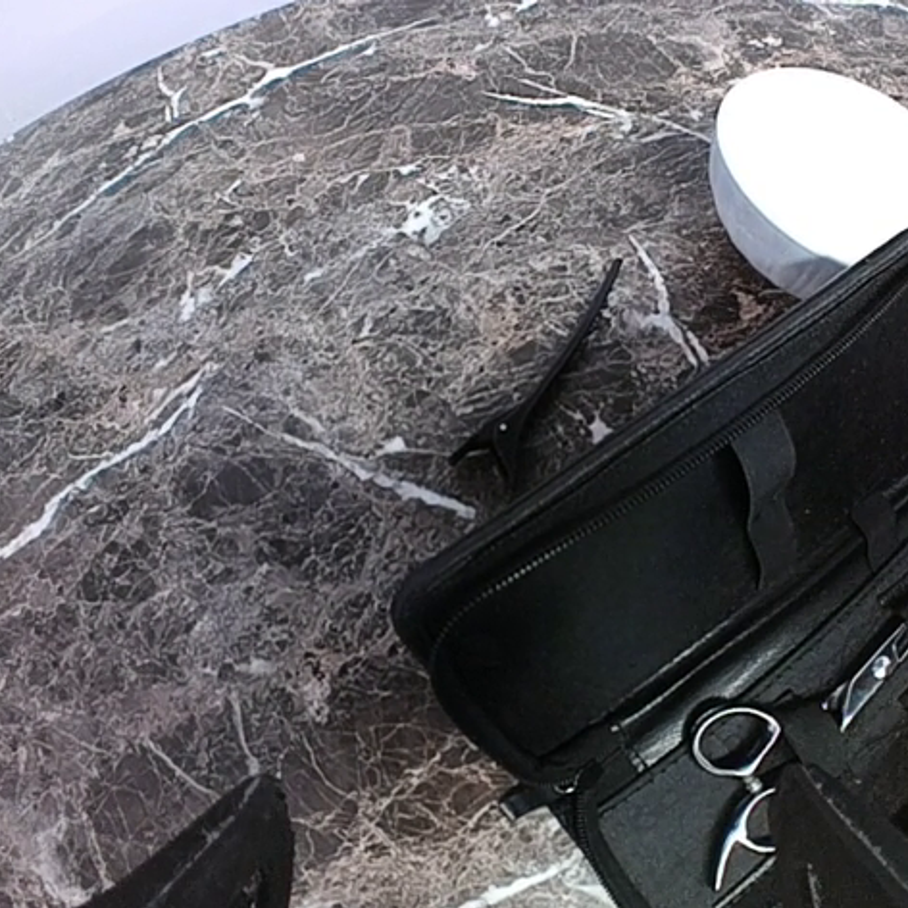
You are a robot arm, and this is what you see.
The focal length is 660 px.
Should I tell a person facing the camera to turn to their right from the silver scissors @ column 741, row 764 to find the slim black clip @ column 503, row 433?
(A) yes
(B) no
A
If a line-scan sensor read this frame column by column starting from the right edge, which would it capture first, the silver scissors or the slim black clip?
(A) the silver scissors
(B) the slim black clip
A
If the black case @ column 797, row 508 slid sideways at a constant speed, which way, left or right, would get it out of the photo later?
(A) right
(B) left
B
